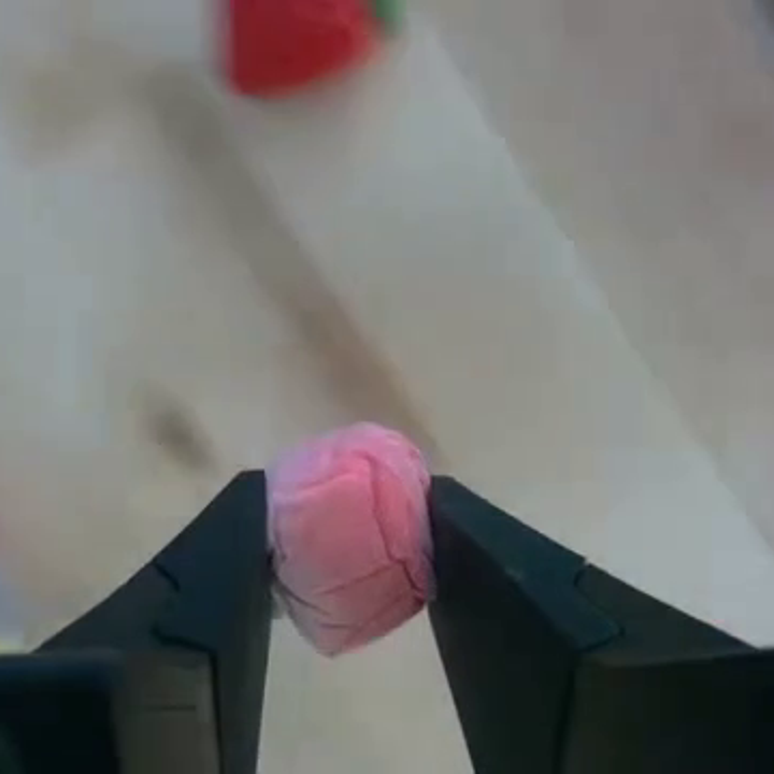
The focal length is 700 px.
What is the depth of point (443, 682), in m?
0.18
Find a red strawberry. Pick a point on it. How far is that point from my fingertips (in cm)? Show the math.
Where the fingertips would meet: pixel (366, 508), depth ≈ 10.9 cm
Red strawberry: pixel (295, 39), depth ≈ 12.9 cm
Forward = object depth − fingertip depth = 12.9 − 10.9 = 2.0 cm
Right of the fingertips ≈ -1.1 cm
Down from the fingertips ≈ -8.3 cm
Total distance = √(forward² + right² + down²) = √(2.0² + (-1.1)² + (-8.3)²) = 8.6 cm
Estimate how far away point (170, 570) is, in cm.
7.3
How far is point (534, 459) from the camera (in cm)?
16.1
